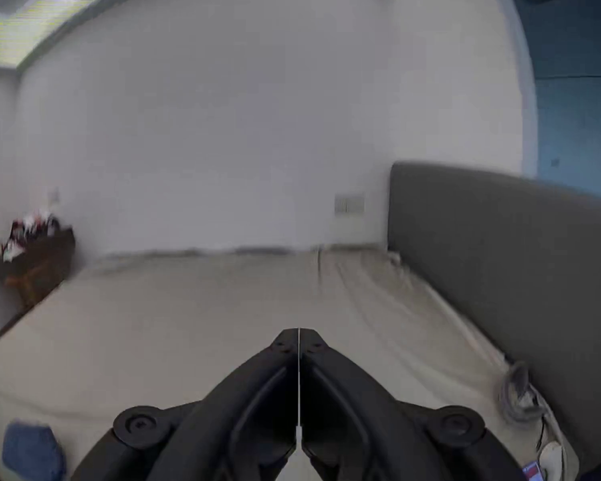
Query: Check whether the distance from the camera to point 115,223 is below 500mm.
Result: No.
Query: which of point 378,122 and point 475,330 does the camera see from farther away
Result: point 378,122
Query: Tell me the distance between point 446,268 and point 378,122. Report lengths in millimetres. Number only.
Result: 870
Query: Okay, how far behind point 446,268 does point 308,152 sit? Report lengths in millimetres. Number only.
Result: 395
Query: Would you say point 477,269 is behind point 226,235, depth-wise, from the camera's view?
Result: No.
Query: Now find how far point 115,223 is from point 475,330. Report lengths in millimetres. Number only.
Result: 1951
Query: Point 477,269 to point 308,152, how far? Report lengths in millimetres. Number only.
Result: 972
